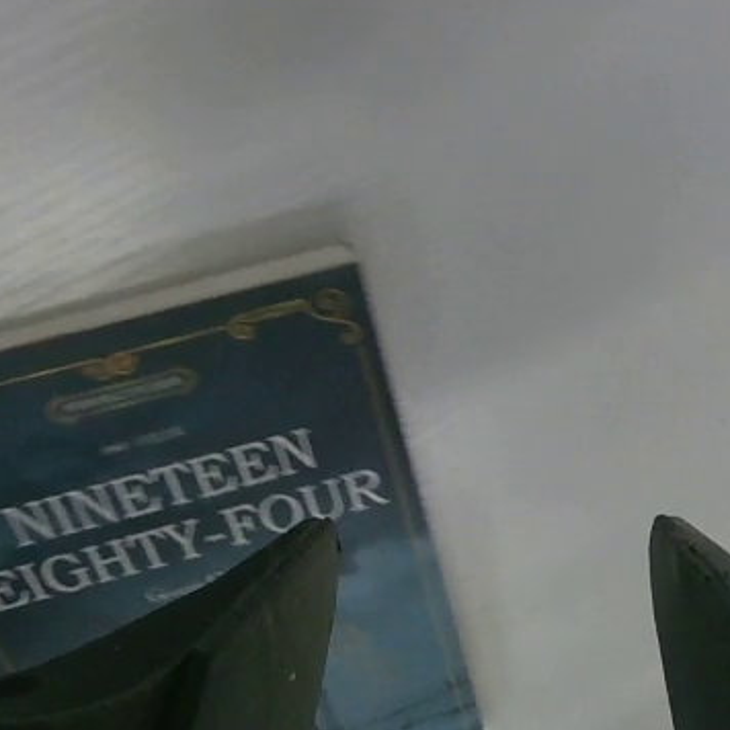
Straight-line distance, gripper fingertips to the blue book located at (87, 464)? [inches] 5.6 in.
